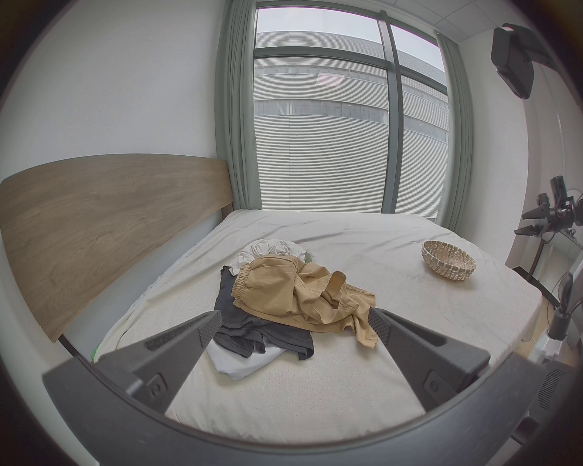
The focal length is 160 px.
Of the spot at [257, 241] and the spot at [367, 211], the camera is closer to the spot at [257, 241].
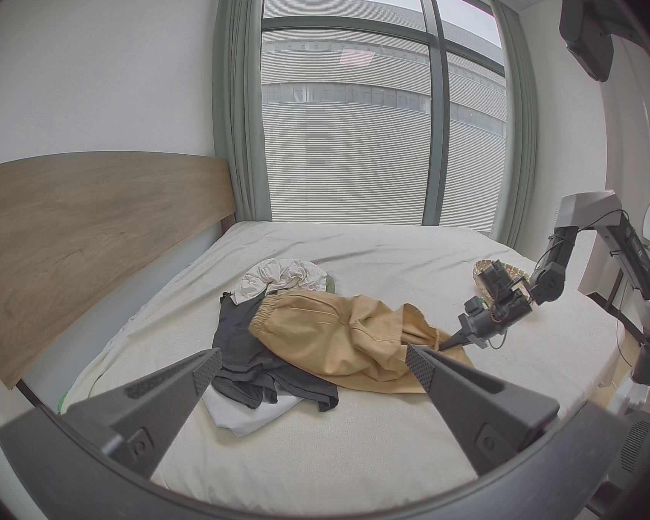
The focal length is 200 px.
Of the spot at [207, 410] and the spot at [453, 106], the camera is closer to the spot at [207, 410].
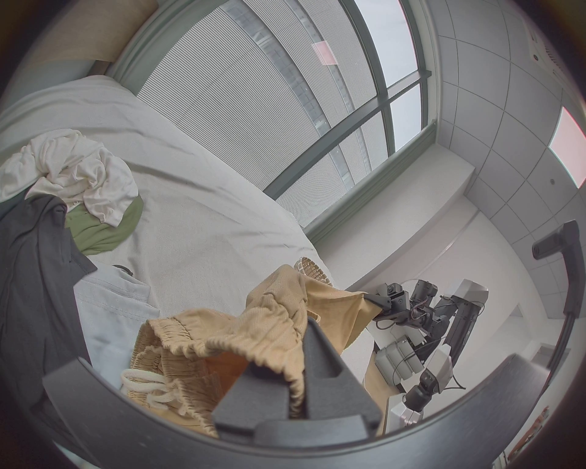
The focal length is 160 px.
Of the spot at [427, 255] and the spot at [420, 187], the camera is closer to the spot at [420, 187].
